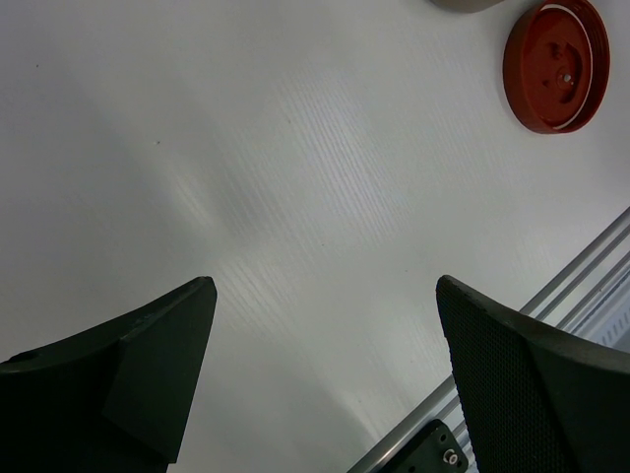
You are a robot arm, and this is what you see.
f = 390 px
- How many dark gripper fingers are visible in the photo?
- Two dark gripper fingers are visible.
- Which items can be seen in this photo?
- Pale surface, round reddish-brown object, partly visible greyish object, black gripper fingers, metal rails, black part with a screw
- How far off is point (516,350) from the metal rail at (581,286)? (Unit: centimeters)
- 41.0 cm
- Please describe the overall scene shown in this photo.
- The photo looks down on a mostly empty, pale surface with a round reddish-brown object near the upper right corner and part of another object cut off at the top edge. Two black gripper fingers enter from the bottom, and metal rails run diagonally across the lower right.
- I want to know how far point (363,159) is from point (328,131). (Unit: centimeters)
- 3.5 cm
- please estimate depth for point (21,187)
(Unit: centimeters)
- 21.0 cm
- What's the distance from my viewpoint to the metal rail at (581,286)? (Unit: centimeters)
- 41.6 cm
